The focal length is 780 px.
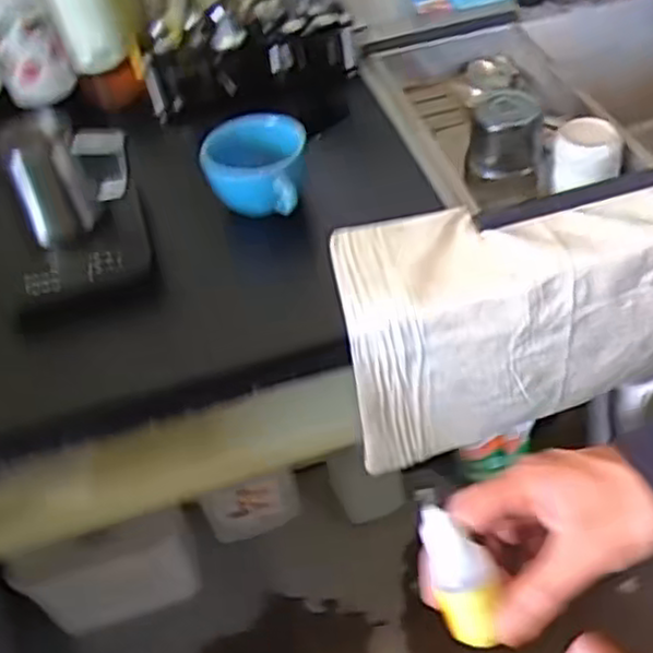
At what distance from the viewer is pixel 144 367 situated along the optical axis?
742mm

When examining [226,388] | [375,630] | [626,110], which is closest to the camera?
[226,388]

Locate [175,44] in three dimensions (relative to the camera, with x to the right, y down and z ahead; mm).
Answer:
(-160, -302, 845)

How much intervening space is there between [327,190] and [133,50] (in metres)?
0.264

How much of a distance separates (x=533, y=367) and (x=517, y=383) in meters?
0.022

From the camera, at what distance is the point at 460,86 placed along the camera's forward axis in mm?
946

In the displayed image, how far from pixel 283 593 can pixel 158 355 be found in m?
0.873

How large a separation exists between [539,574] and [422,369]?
309 mm

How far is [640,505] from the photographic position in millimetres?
378

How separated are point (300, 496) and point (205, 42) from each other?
37.81 inches

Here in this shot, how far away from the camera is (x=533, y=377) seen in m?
0.715

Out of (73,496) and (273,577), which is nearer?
(73,496)

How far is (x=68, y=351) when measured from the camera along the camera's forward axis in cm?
73.1

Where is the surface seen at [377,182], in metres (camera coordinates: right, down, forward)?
(0.062, -0.174, 0.935)

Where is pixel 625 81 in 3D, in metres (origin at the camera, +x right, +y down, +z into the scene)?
(0.433, -0.356, 1.085)

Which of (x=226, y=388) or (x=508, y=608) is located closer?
(x=508, y=608)

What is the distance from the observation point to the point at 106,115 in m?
0.943

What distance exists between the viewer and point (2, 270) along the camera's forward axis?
71.3cm

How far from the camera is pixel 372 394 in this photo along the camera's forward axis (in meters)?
0.687

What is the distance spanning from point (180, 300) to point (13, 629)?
2.871 feet

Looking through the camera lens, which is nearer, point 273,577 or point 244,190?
point 244,190

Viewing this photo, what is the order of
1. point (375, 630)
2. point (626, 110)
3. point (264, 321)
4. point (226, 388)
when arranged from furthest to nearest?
1. point (375, 630)
2. point (626, 110)
3. point (264, 321)
4. point (226, 388)

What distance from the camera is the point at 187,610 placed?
1.445 metres
